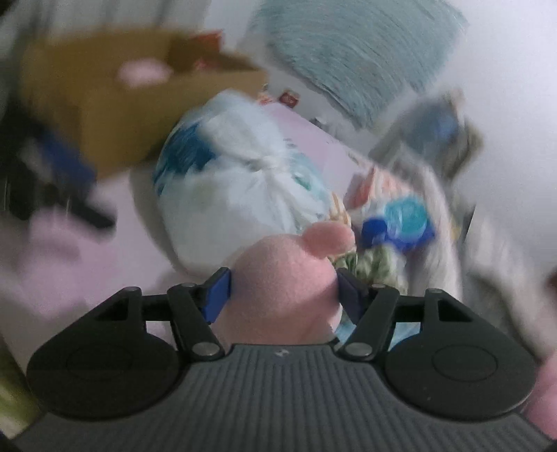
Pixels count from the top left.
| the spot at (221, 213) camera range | 0.20 m |
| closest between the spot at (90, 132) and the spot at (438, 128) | The spot at (90, 132) |
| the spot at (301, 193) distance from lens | 0.25 m |
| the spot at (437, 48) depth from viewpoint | 1.21 m |
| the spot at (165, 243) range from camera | 0.24 m |
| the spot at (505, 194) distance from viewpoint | 1.47 m |
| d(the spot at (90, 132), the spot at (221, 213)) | 0.15 m |
